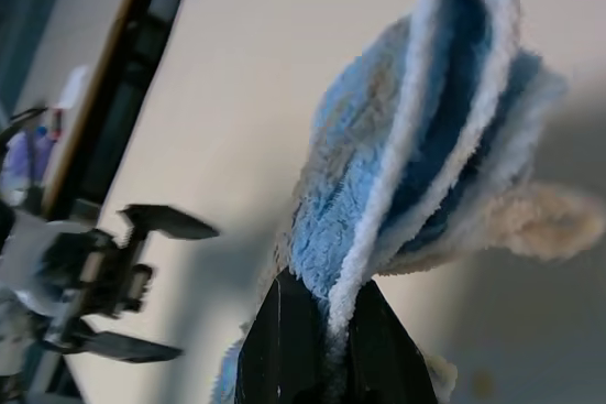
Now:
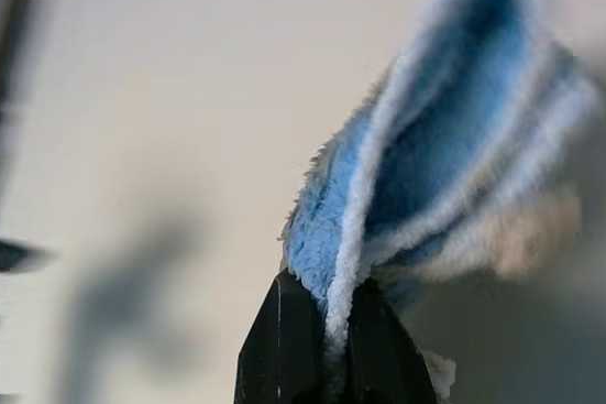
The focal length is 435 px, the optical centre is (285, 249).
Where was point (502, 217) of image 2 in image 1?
moved
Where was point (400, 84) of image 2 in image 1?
moved
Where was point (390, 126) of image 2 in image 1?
moved
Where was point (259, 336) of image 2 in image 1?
on the gripper
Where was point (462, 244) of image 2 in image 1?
moved
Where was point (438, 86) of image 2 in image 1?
moved
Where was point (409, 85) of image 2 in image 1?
moved
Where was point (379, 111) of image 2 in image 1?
moved
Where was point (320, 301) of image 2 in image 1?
on the gripper
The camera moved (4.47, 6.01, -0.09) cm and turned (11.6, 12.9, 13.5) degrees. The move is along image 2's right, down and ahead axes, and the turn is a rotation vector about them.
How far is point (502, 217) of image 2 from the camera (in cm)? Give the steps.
Match in image 1: it moved, so can't triangulate
Depth ≈ 11.2 cm
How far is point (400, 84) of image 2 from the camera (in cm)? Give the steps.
Match in image 1: it moved, so can't triangulate
Depth ≈ 10.4 cm
